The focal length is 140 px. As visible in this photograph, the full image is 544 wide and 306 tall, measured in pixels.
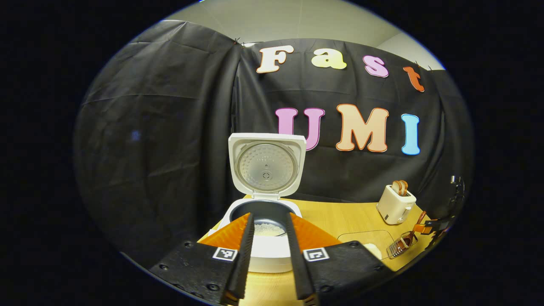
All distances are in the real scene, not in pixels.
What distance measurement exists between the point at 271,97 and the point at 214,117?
1.246 ft

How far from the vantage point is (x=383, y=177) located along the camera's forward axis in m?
0.61

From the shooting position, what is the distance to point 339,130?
667 mm

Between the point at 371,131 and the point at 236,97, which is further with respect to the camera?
the point at 236,97

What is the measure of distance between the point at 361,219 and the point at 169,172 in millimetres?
919

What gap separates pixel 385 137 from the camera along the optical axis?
1.888 feet

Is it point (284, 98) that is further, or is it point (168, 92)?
point (284, 98)

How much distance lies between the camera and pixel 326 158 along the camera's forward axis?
0.73m

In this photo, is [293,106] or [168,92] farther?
[293,106]

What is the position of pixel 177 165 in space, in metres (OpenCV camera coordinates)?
(-0.424, 0.048, 0.510)

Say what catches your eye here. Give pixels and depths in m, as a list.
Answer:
- rice cooker [265,238]: 0.236 m

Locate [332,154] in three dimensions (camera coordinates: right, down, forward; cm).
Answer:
(34.7, -1.2, 71.3)

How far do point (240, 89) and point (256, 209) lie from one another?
791mm

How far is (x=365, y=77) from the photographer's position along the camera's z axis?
0.52m

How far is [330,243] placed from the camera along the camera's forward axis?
73 mm

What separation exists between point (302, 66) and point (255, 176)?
0.79 metres

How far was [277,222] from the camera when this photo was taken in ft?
1.43

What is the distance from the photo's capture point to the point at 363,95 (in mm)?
566
